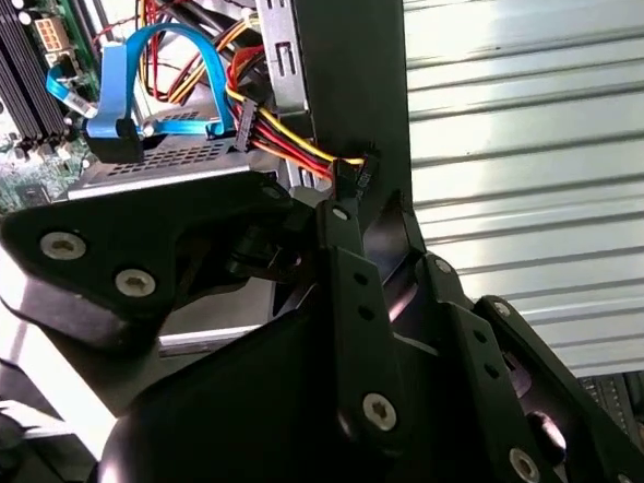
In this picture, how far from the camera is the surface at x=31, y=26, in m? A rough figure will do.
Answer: 0.28 m
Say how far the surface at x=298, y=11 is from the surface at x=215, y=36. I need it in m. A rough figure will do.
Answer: 0.12 m
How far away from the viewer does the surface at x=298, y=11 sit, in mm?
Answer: 138 mm
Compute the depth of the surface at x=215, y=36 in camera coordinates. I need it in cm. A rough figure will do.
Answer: 24 cm
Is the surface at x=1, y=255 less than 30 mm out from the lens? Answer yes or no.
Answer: no
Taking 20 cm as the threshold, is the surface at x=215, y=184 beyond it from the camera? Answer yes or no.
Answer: no
